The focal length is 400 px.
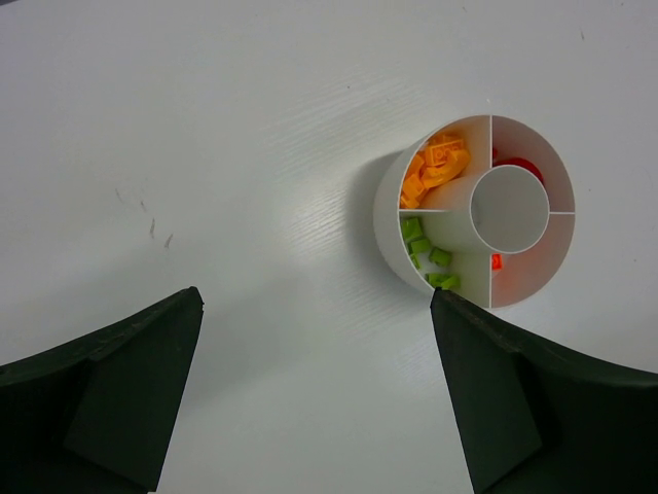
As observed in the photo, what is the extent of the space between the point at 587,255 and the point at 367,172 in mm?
253

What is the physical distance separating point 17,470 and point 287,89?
349 millimetres

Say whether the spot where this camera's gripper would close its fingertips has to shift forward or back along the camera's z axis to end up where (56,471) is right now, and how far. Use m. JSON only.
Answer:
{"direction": "back", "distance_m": 0.076}

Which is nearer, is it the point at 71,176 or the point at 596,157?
the point at 71,176

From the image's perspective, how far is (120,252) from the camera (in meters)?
0.34

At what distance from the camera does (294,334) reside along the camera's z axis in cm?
37.0

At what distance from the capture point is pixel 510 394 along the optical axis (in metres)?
0.09

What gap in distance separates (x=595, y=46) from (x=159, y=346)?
507 millimetres

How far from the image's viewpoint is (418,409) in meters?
0.39

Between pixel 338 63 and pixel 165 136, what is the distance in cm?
17.0

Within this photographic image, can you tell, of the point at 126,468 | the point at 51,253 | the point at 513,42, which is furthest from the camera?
the point at 513,42

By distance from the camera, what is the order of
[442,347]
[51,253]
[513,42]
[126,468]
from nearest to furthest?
[126,468] < [442,347] < [51,253] < [513,42]

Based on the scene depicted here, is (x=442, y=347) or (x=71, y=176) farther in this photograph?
(x=71, y=176)

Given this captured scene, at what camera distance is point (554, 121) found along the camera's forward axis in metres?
0.41

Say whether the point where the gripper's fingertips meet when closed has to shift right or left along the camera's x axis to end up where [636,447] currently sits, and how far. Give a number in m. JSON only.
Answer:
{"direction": "right", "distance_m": 0.048}

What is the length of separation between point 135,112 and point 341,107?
0.18m

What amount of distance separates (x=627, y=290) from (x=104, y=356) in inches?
19.91

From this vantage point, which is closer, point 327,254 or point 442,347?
point 442,347

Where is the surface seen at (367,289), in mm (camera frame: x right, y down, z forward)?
(33, 40, 381)

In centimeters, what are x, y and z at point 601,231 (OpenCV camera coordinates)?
(28.7, -1.7, 42.5)

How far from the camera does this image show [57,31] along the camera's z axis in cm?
33.1

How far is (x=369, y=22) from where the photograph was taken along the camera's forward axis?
0.38 m

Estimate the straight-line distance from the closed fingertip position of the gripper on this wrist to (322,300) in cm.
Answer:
22.6

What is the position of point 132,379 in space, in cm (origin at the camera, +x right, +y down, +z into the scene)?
(-5.0, 3.3, 10.0)

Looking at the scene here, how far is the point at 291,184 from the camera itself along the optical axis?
367 mm

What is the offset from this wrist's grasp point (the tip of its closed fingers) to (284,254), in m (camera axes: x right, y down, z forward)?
(-0.037, -0.012, 0.218)

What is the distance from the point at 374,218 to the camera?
35.7 cm
